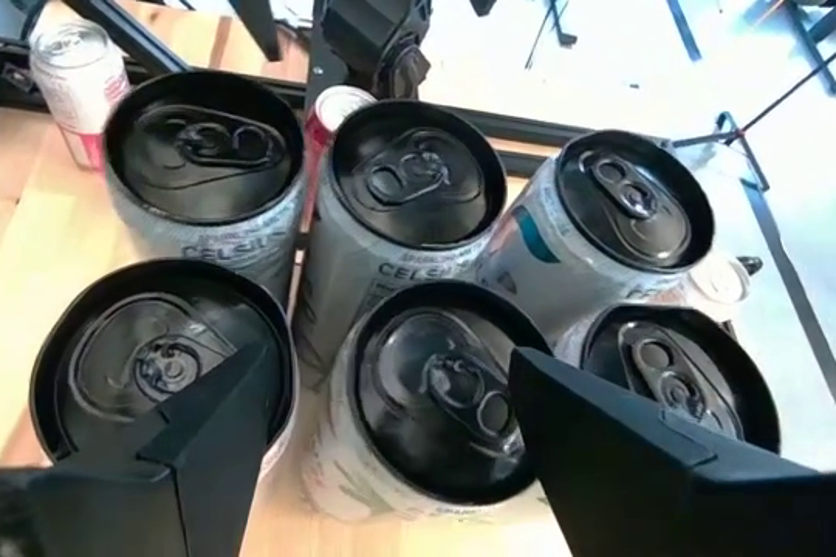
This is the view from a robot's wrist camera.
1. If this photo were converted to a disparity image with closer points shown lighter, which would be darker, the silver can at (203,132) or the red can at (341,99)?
the red can
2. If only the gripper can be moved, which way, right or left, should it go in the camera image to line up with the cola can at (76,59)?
left
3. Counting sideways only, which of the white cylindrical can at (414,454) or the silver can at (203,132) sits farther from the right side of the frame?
the silver can
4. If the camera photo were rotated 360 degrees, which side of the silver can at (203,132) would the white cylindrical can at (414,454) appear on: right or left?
right
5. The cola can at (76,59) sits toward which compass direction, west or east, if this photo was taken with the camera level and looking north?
west
